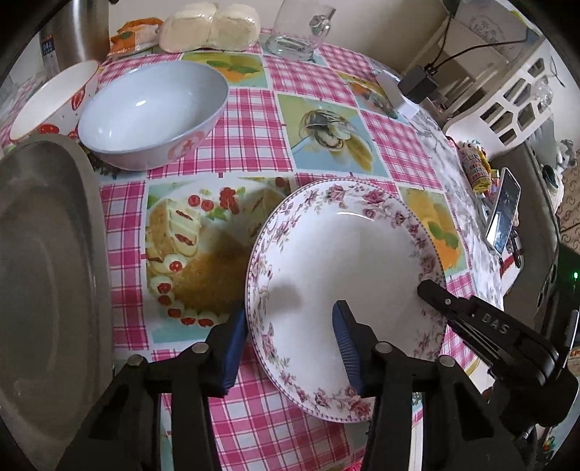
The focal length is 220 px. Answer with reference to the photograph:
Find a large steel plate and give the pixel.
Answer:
[43, 275]

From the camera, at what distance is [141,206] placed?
135 mm

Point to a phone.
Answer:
(501, 214)

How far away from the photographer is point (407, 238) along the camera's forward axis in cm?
18.3

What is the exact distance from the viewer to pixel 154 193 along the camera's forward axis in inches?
5.54

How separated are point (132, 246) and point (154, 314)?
4.9 cm

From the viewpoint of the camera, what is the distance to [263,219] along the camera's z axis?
6.39 inches

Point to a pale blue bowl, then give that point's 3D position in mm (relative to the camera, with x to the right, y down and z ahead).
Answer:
(152, 108), at (-116, -120, 135)

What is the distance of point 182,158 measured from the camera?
15.6cm

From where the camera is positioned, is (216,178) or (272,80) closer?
(216,178)

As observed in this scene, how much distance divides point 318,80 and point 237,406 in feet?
1.23

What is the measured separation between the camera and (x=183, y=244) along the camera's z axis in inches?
5.45

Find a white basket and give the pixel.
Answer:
(508, 94)

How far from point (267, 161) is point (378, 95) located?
11.32 inches

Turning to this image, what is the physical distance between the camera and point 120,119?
0.12m

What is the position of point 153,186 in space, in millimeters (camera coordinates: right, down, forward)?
(-103, -47, 142)

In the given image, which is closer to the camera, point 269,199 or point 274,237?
point 274,237

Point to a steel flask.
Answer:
(75,36)

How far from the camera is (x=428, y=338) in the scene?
6.11 inches

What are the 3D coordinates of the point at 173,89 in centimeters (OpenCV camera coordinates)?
(-9.9, -13.7, 13.5)

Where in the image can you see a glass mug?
(300, 32)

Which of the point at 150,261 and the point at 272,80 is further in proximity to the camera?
the point at 272,80

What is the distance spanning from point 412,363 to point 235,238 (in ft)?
0.42
